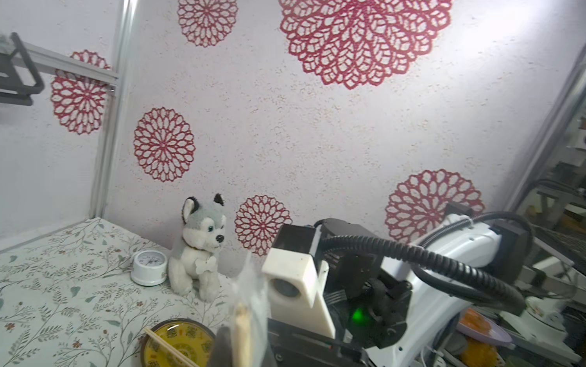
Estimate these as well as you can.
[INFO] the spot at pixel (412, 11) z-depth (inches): 25.7
[INFO] nearer item, the spot at pixel (114, 247) vs the spot at pixel (20, 37): spot at pixel (20, 37)
[INFO] range to the spot at pixel (221, 94) (inches): 28.3
[INFO] the spot at pixel (190, 210) distance to camera (inches): 22.9
